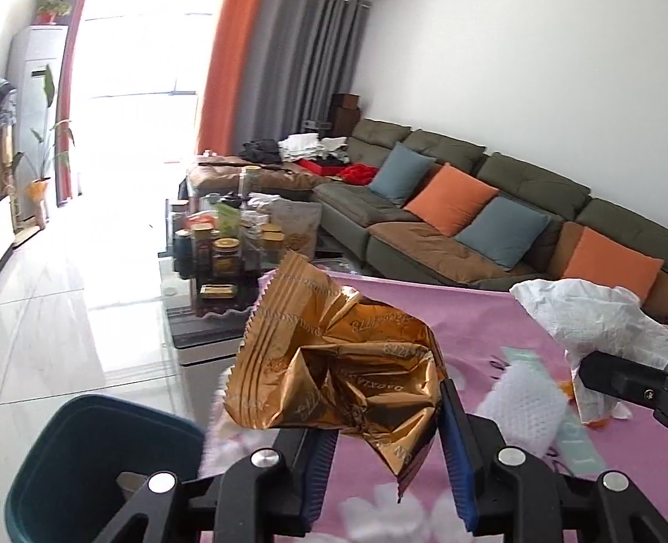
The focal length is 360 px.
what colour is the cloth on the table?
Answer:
pink with white flowers
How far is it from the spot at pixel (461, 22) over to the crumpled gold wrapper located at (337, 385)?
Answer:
315.6 cm or so.
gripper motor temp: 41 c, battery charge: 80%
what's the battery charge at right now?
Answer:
the battery charge is at 80%.
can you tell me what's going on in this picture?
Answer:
a gripper is holding a crumpled, shiny wrapper near a bin in a living room with a long sofa and a cluttered low table.
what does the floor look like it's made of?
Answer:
shiny tile
